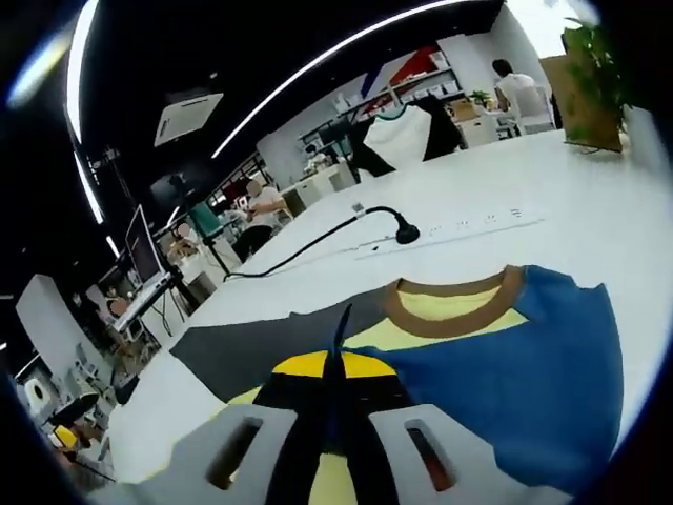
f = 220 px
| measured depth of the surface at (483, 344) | 0.4 feet. |
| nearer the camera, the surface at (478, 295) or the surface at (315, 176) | The surface at (478, 295). |
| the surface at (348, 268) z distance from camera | 1.1 feet. |
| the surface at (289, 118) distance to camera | 17.2 feet. |
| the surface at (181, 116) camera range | 6.6 feet. |
